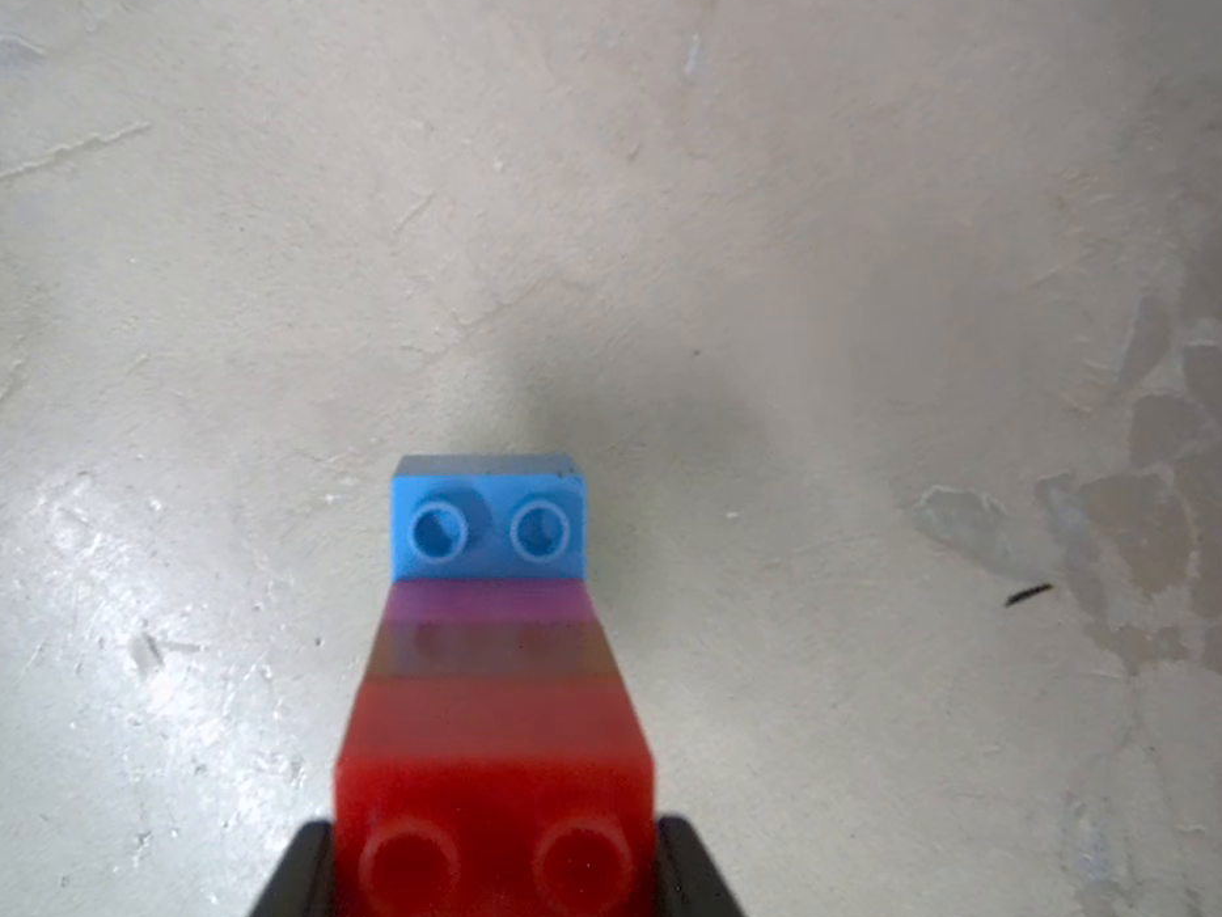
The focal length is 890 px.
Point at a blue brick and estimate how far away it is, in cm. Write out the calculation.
Location: (482, 511)
Opposite edges: (392, 517), (586, 517)
Apparent size = 586 − 392 = 194 px
Real size ≈ 3.0 cm
Depth = focal length × real size / apparent size = 890 × 3.0 / 194 = 13.8 cm
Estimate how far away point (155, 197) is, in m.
0.197
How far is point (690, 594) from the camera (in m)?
0.204
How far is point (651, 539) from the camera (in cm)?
20.3
